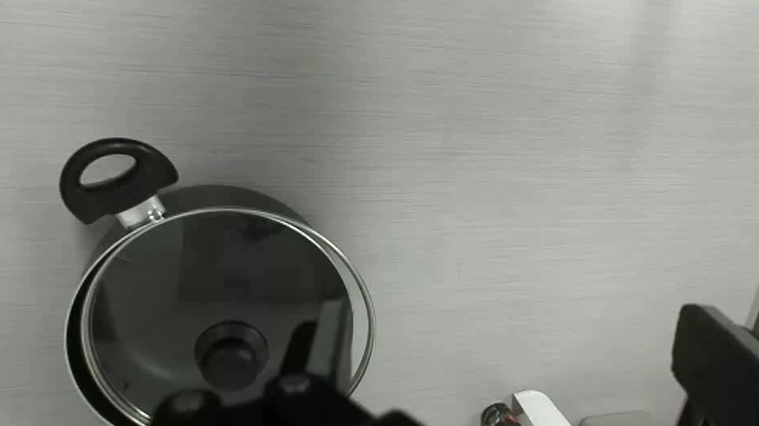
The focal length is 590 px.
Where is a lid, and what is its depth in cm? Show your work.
Location: (216, 326)
Endpoints: (83, 331), (346, 288)
Size in pixels = √((346 − 83)² + (331 − 288)²) = 266 px
Actual size ≈ 22.6 cm
Distance from the camera = focal length × actual size ÷ size in pixels = 590 × 22.6 ÷ 266 = 50.1 cm
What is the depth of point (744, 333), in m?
0.140
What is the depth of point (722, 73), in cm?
68.5
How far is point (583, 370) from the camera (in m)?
0.816
